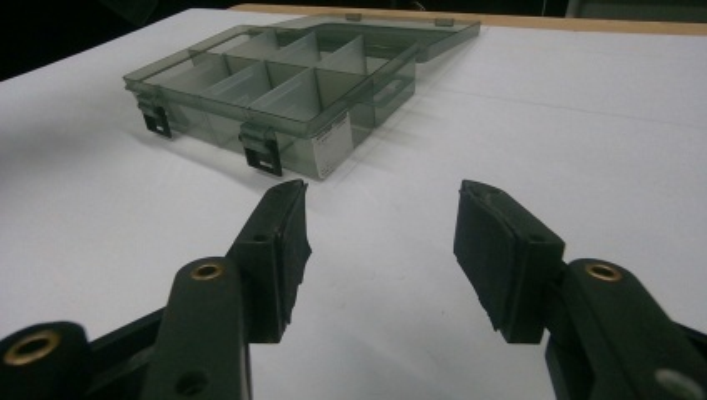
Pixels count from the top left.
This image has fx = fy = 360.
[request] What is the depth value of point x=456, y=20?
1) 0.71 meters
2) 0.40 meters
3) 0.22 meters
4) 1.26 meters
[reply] 2)
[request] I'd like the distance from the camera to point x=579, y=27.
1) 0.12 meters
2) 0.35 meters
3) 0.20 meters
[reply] 2)
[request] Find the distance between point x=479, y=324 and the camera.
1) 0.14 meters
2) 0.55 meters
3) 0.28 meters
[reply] 1)
